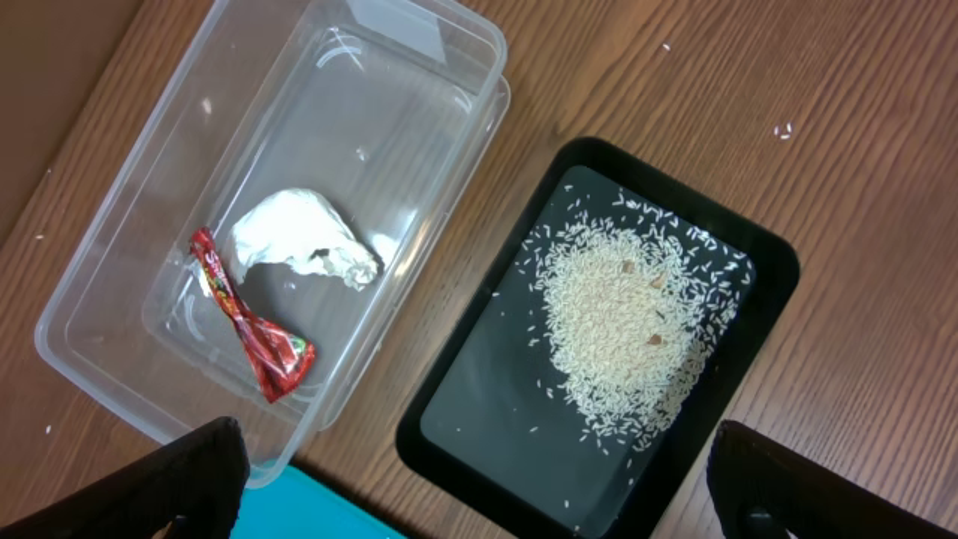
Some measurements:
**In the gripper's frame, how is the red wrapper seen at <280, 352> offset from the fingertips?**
It's 0.151 m left, 0.143 m down and 0.239 m forward.

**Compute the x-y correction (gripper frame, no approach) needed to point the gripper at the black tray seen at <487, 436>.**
The in-plane displacement from the gripper axis to the black tray seen at <487, 436> amounts to 0.008 m right and 0.206 m down.

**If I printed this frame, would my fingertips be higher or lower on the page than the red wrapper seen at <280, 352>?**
The fingertips are lower in the frame.

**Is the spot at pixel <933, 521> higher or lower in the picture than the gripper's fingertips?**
The spot at pixel <933, 521> is lower in the picture.

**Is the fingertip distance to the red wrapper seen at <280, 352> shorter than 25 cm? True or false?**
False

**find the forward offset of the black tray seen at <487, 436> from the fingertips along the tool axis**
Around 0.219 m forward.

